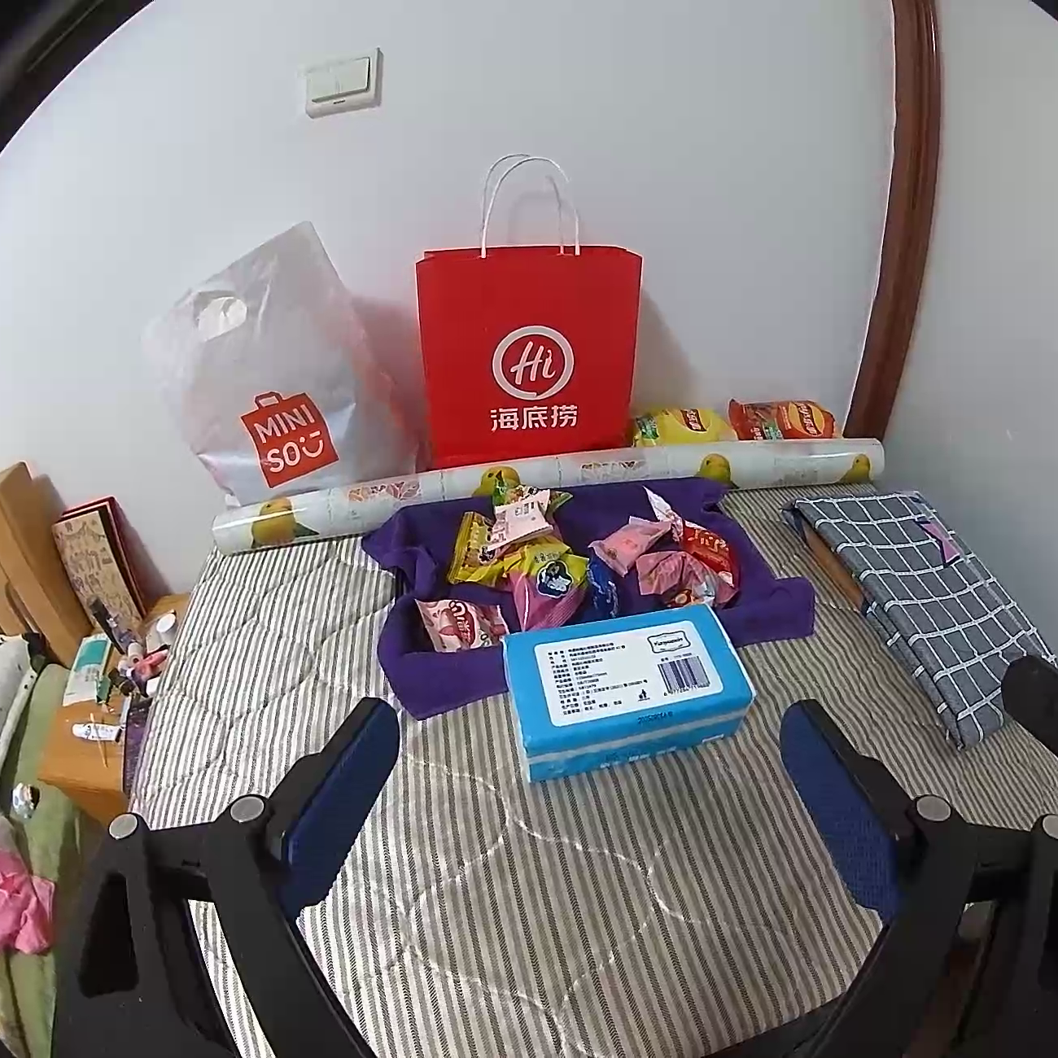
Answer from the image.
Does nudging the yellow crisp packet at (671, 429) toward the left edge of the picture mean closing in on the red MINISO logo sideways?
yes
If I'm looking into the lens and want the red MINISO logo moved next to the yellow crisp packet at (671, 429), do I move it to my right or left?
left
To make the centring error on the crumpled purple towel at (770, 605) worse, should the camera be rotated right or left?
left
